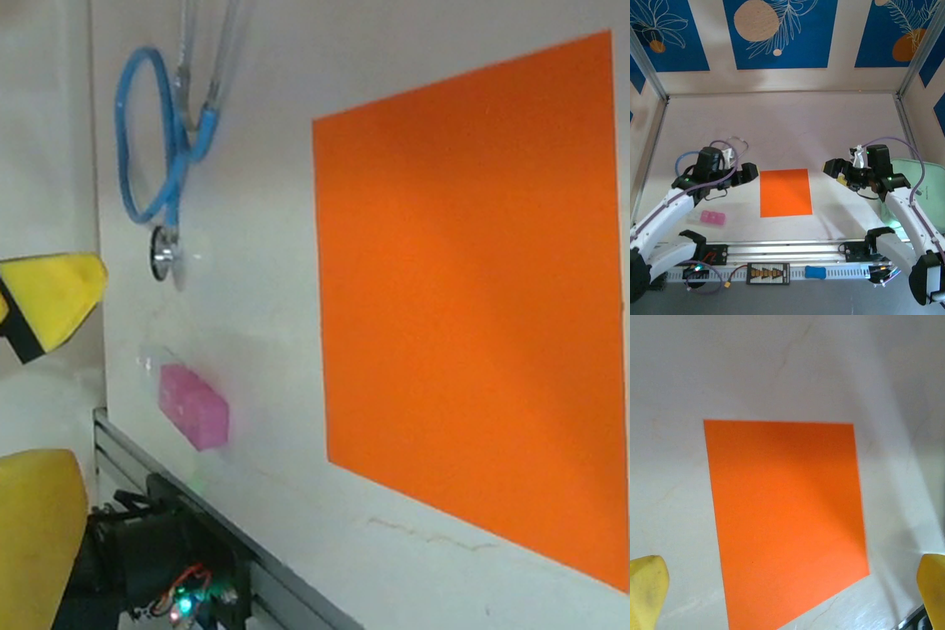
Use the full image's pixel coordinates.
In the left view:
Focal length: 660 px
(1) What's the small pink rectangular block near 191,402's width?
Solution: Approximately 4.2 cm.
(2) Quick one: depth of the small pink rectangular block near 191,402?
Solution: Approximately 49.3 cm.
